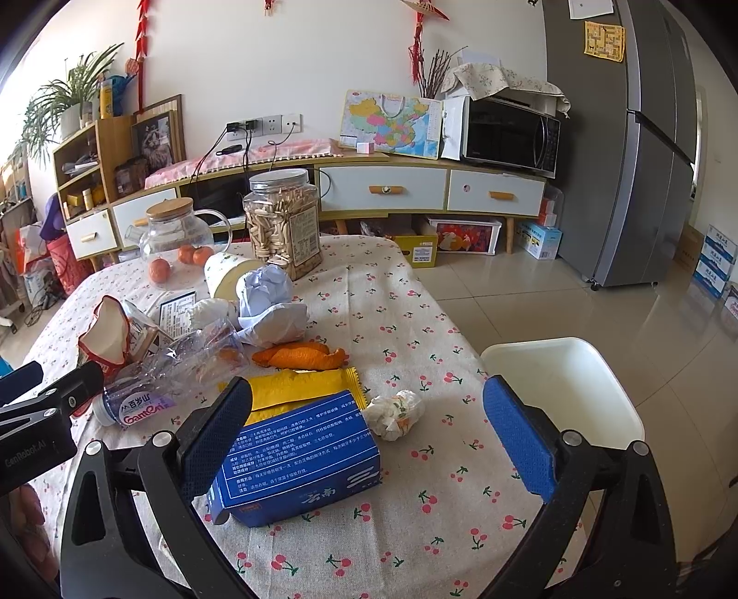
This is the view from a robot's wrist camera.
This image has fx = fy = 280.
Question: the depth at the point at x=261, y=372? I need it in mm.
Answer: That's 261 millimetres.

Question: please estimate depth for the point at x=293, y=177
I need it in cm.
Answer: 33.6 centimetres.

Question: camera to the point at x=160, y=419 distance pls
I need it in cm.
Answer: Depth: 20.2 centimetres.

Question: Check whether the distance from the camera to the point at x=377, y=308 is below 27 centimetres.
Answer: no

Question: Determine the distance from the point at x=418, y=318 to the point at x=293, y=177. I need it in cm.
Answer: About 24.2 centimetres apart.

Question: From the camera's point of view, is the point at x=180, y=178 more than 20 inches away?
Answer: yes

